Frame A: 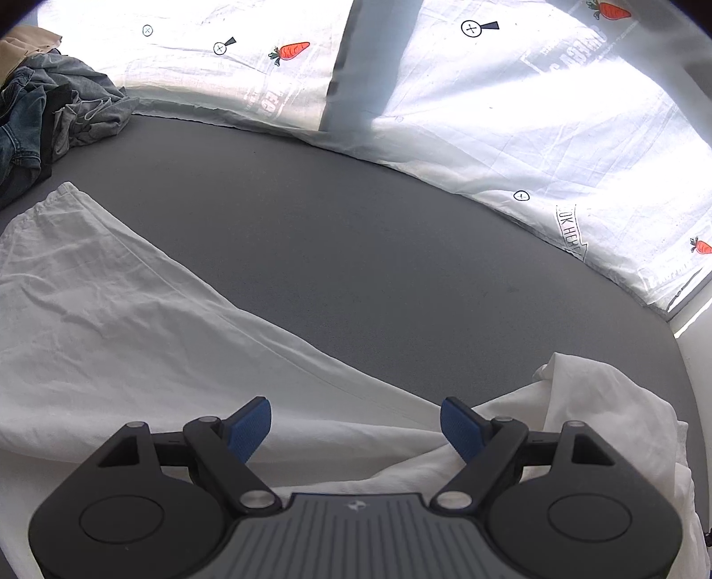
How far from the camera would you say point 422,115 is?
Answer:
It's 45.1 centimeters away.
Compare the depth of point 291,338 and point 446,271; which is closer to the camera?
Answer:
That's point 291,338.
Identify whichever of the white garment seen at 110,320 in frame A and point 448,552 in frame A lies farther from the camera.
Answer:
Farther: the white garment seen at 110,320 in frame A
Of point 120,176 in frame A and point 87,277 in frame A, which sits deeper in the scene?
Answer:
Point 120,176 in frame A sits farther back.
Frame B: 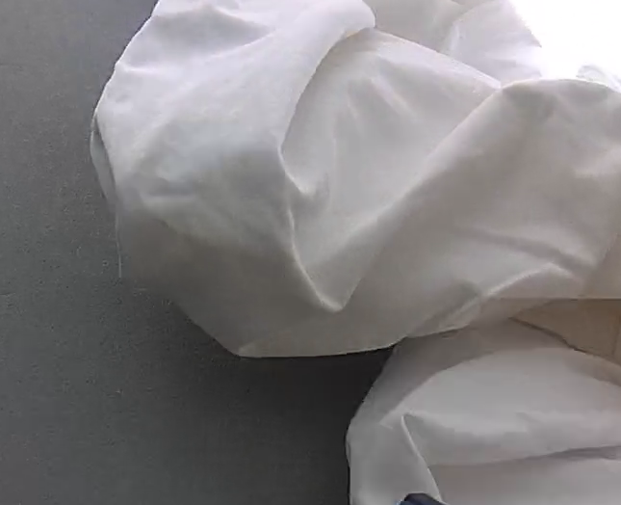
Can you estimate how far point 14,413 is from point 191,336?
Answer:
The distance is about 8.2 centimeters.
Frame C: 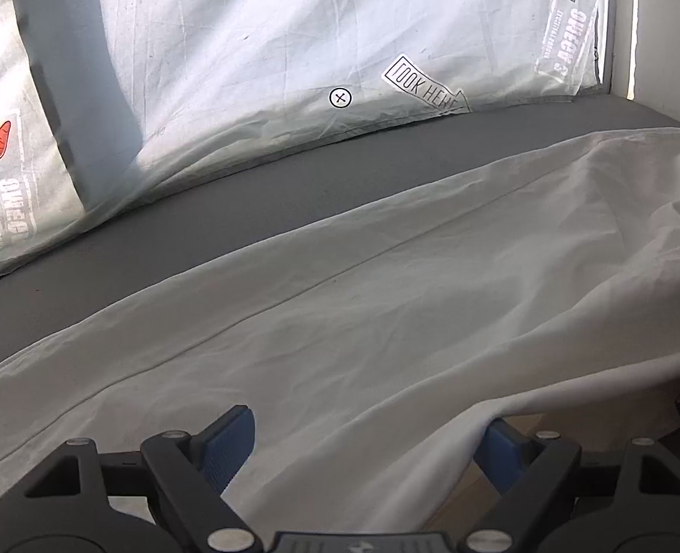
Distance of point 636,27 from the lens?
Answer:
Point 636,27 sits about 53.8 centimeters away.
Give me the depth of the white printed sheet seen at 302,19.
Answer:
44.9 centimeters, roughly.
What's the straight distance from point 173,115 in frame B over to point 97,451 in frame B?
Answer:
Straight line: 12.3 centimeters.
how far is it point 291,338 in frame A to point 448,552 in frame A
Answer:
Looks like 22.7 centimeters.
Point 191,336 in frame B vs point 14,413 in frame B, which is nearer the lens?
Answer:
Going with point 14,413 in frame B.
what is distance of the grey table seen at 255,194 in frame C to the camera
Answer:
45.4 centimeters from the camera.
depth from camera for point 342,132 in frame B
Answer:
I'd estimate 23.5 centimeters.
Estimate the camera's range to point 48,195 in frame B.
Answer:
Roughly 31.0 centimeters from the viewpoint.
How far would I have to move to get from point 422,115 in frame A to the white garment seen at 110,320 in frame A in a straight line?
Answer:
Roughly 47.7 centimeters in a straight line.
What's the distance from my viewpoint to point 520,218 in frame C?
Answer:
Approximately 31.4 centimeters.
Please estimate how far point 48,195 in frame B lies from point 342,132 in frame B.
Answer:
Just about 14.9 centimeters.
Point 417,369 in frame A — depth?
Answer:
Approximately 28.2 centimeters.
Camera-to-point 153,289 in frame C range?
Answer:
The camera is 28.3 centimeters from point 153,289 in frame C.
